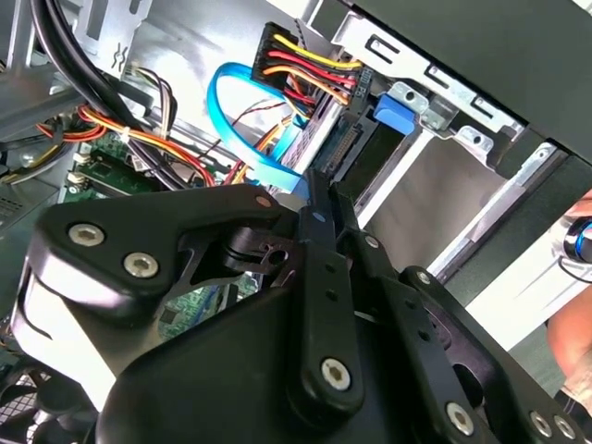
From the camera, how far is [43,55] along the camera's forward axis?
0.673 feet

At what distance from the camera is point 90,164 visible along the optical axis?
295 millimetres

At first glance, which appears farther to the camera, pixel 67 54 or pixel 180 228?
pixel 67 54

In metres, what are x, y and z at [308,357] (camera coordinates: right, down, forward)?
(0.002, 0.024, 0.064)

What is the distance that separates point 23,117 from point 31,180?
0.143 m

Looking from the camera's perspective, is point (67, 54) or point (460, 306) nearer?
point (460, 306)

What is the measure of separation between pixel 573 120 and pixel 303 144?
111mm

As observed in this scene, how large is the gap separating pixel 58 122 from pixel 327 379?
11.11 inches

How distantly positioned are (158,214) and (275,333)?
3.9 cm

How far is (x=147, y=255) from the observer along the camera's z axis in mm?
74

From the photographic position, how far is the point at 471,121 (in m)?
0.149

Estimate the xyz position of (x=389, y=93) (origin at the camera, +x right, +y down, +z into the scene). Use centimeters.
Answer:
(3.8, -5.0, 14.5)

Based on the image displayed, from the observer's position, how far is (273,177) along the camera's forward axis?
0.541ft

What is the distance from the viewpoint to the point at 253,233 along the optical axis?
0.111 m

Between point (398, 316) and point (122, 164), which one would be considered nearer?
point (398, 316)

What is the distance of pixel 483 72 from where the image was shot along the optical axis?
12.6 centimetres

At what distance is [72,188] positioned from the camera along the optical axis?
32.5cm
